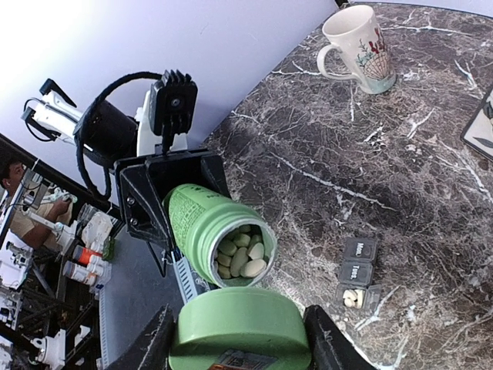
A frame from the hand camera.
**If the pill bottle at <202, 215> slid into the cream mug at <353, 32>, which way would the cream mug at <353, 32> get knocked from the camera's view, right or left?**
right

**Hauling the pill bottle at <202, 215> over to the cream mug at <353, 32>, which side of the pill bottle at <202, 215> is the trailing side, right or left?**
left

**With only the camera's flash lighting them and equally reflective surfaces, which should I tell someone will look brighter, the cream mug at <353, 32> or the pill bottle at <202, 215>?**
the pill bottle

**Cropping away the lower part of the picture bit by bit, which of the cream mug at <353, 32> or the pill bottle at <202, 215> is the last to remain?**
the cream mug

